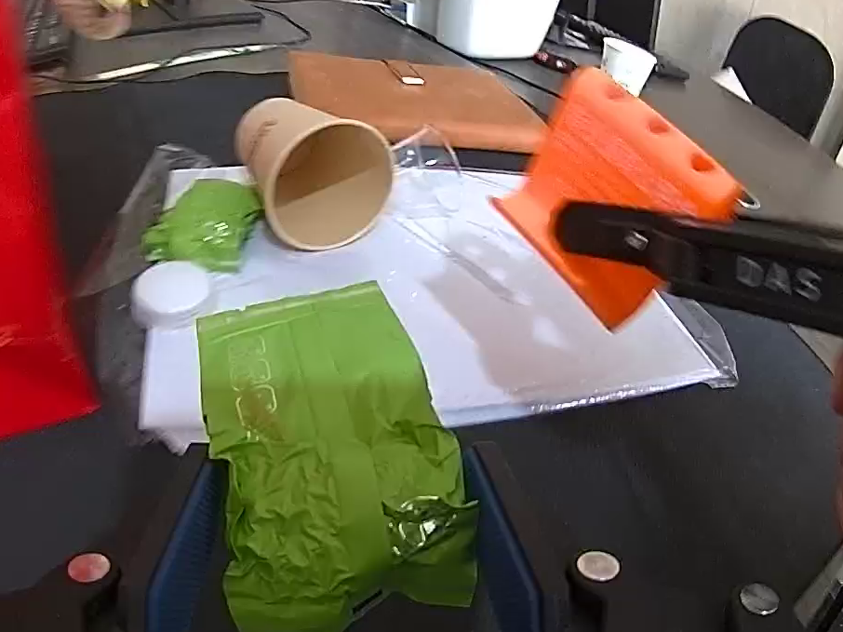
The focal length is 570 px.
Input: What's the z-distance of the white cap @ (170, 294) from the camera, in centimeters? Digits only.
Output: 25.7
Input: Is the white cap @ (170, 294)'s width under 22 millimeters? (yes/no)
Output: no
